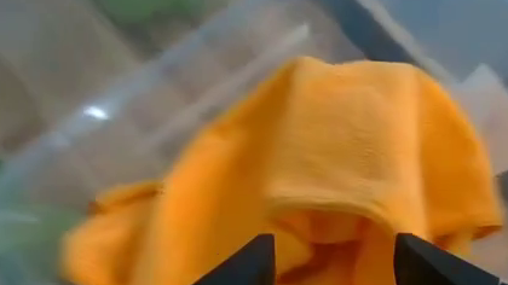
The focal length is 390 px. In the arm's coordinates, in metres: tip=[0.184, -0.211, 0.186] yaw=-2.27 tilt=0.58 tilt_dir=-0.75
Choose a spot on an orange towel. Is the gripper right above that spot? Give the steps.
Orange towel: at (321, 157)
Spot straight below the gripper: (317, 260)
Gap right in the image ≈ -0.002 m
Gap up in the image ≈ 0.040 m
Image right, in the arm's axes = (cos(yaw), sin(yaw)) = (cos(-2.27), sin(-2.27)) = (-0.644, -0.765)
Image up, in the arm's axes = (-sin(yaw), cos(yaw)) = (0.765, -0.644)
Move = gap right × image right + gap up × image up = -0.002 × (-0.644, -0.765) + 0.040 × (0.765, -0.644) = (0.032, -0.024) m
New position = tip + move = (0.184, -0.211) + (0.032, -0.024) = (0.216, -0.235) m
Length of the move = √(0.032² + (-0.024)²) = 0.040 m
Lined up (within 0.02 m)? 0.040 ≥ 0.02, so no
